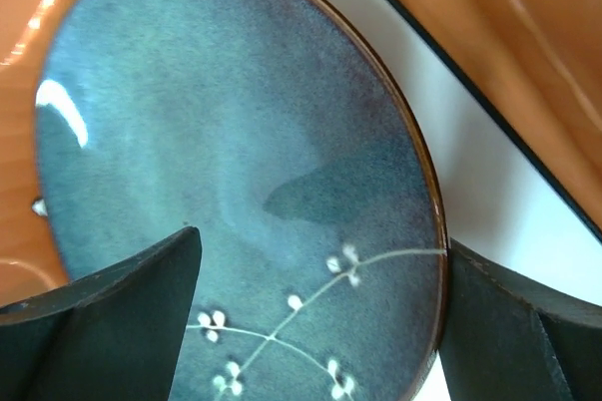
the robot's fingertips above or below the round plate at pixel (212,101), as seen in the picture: below
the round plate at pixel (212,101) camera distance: 161 millimeters
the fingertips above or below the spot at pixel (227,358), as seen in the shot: above
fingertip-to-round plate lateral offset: left 40 millimeters
